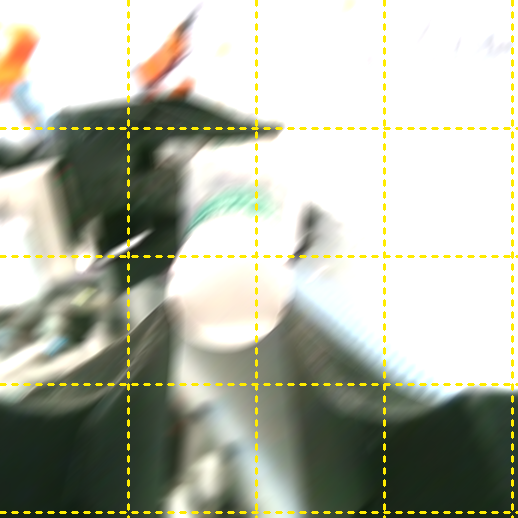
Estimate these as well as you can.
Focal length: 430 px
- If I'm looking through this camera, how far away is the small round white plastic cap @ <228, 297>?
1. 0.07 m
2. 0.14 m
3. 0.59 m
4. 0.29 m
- 2.
